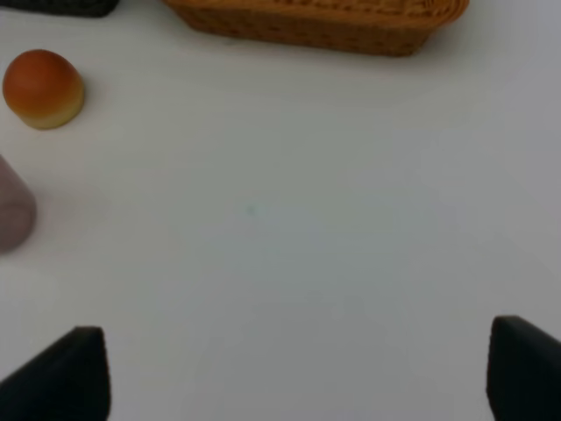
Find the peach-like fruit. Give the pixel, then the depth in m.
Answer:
(44, 87), 0.449 m

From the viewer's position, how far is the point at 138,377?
1.187ft

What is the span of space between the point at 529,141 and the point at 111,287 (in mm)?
349

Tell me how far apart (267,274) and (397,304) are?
9.5cm

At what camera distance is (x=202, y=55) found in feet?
1.659

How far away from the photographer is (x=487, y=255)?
1.266 ft

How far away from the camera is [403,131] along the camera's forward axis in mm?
448

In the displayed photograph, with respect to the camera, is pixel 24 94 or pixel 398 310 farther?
pixel 24 94

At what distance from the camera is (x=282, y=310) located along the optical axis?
376mm

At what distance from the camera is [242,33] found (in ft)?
1.663

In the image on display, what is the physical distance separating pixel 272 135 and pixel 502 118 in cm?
19.4

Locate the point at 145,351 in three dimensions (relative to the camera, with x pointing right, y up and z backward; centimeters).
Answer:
(-9.3, -9.7, -37.0)

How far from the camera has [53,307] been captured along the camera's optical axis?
1.287 feet

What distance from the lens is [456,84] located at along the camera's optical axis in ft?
1.538

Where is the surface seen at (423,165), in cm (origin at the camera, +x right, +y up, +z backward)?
(11.6, 3.8, -42.9)

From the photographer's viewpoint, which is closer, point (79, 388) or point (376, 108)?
point (79, 388)

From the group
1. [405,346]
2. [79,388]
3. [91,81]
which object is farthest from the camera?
[91,81]

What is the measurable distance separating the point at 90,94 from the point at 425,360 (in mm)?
368
